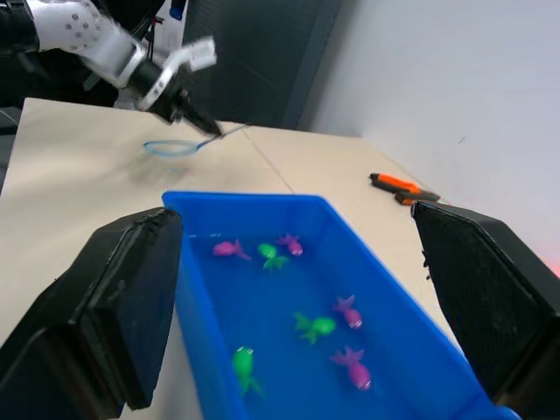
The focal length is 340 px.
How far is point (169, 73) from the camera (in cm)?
41.1
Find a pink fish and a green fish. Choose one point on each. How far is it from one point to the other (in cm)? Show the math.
Pink fish: at (353, 317), depth ≈ 34.5 cm
Green fish: at (321, 325), depth ≈ 32.8 cm
Offset in the image plane ≈ 3.4 cm
Depth offset = 34.5 - 32.8 = 1.7 cm
Total distance = sqrt(offset in the image plane^2 + depth offset^2) = sqrt(3.4^2 + 1.7^2) = 3.8 cm
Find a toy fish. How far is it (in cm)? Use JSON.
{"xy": [294, 247], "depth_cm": 40.5}
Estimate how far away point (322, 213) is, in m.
0.399
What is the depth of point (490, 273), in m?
0.066
